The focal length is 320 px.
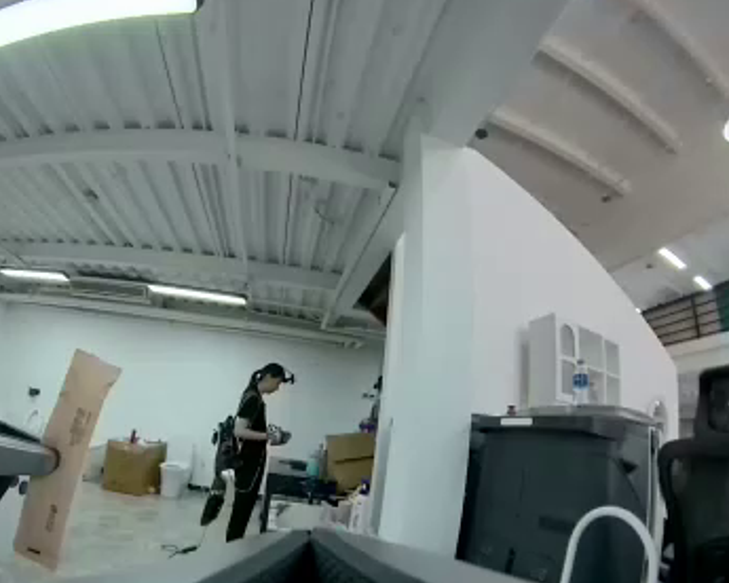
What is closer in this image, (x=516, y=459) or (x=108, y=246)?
(x=516, y=459)

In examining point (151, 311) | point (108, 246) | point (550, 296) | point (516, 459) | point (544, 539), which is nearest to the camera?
point (544, 539)

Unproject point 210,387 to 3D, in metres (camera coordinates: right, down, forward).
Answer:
(-2.187, 1.310, 4.026)

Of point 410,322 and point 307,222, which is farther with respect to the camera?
point 307,222

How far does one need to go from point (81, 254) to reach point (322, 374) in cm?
359.0

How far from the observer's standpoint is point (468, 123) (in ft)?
5.085

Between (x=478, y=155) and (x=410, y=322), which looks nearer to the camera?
(x=410, y=322)

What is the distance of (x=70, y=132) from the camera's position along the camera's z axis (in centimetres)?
165.3

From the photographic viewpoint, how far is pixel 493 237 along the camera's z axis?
8.933 ft

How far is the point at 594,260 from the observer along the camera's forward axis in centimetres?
316.9

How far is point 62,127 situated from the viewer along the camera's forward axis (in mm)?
1615

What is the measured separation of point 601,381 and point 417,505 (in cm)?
219.7

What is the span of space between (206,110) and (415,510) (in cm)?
235.6

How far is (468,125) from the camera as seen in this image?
156.2cm

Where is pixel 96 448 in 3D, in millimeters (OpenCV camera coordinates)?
(-3477, 1892, 2880)

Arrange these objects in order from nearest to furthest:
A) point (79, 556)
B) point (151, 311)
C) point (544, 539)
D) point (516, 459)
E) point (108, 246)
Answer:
point (544, 539)
point (516, 459)
point (79, 556)
point (108, 246)
point (151, 311)

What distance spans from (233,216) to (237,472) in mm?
2102

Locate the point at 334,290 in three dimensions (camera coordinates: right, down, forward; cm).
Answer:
(-32.0, -1.7, 353.5)

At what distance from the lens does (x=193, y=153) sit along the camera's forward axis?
1.809 metres

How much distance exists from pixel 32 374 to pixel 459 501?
5932mm

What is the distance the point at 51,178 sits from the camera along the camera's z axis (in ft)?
6.656

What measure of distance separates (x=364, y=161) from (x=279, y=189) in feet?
2.413

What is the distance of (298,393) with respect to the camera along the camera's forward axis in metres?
4.348
